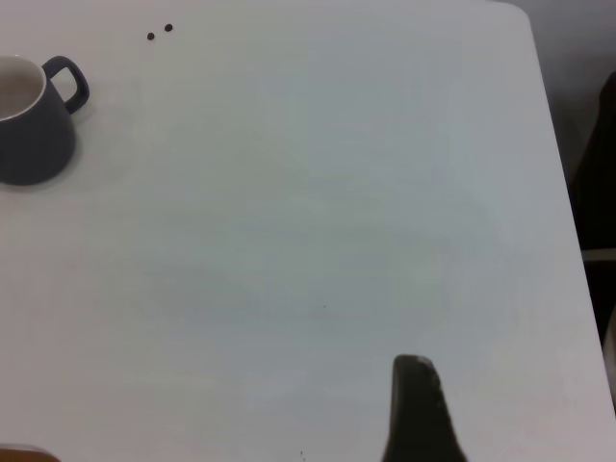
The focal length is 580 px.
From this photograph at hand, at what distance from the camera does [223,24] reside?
0.655 meters

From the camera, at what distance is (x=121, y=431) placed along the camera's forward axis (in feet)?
1.431

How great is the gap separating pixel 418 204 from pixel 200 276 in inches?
8.29

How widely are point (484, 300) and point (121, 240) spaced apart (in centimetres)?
31.8

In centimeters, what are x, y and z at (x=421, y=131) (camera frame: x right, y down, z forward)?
(11.9, -10.5, 59.1)

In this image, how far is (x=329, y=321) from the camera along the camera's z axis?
1.594 ft

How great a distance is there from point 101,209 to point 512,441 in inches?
15.47

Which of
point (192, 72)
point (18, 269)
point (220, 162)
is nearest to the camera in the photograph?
point (18, 269)

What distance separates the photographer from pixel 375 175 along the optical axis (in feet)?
1.841

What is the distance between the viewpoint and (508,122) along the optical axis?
0.601 m

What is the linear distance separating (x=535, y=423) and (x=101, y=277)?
36.7cm

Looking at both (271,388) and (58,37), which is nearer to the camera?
(271,388)

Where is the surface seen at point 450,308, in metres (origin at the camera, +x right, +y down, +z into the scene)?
(0.125, 0.061, 0.496)

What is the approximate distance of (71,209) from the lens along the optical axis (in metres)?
0.529

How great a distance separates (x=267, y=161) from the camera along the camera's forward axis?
0.564 metres

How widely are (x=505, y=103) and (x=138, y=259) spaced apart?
1.319 feet

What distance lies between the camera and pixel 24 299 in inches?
19.09

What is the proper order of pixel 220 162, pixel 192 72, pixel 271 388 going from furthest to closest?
1. pixel 192 72
2. pixel 220 162
3. pixel 271 388

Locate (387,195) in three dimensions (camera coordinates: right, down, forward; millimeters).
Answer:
(80, -38, 550)

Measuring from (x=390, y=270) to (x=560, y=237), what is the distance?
0.162m

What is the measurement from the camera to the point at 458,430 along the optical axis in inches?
17.60
